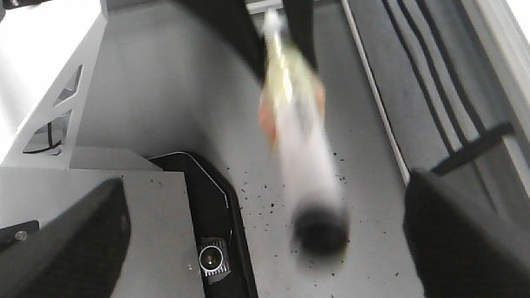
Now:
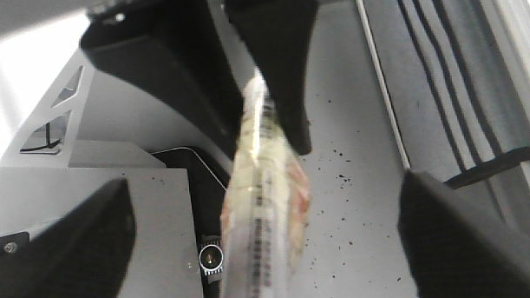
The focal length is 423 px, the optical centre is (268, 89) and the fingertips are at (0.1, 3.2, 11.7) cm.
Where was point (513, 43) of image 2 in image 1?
[486, 22]
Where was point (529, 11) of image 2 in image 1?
out of view
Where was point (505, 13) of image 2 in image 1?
out of view
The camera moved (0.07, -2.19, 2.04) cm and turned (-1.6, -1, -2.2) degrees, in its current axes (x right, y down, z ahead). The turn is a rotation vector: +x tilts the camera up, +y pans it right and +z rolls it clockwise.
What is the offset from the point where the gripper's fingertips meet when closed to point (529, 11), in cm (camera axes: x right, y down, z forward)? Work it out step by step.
Same point in image 1: out of view, so can't triangulate
Estimated depth: about 28.3 cm
Right of the camera: about 17.3 cm
Down from the camera: about -5.1 cm
From the fingertips = (right, down, depth) - fingertips = (17.3, -5.1, 28.3) - (0.1, 3.2, 11.7) = (17.2, -8.3, 16.6) cm
Would closing now pinch that exact spot? no
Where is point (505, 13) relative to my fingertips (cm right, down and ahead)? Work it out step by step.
Same point in image 1: out of view, so can't triangulate
Estimated depth: about 29.4 cm
Right of the camera: about 16.3 cm
Down from the camera: about -5.2 cm
From the fingertips = (right, down, depth) - fingertips = (16.3, -5.2, 29.4) - (0.1, 3.2, 11.7) = (16.2, -8.4, 17.7) cm
Would closing now pinch that exact spot? no
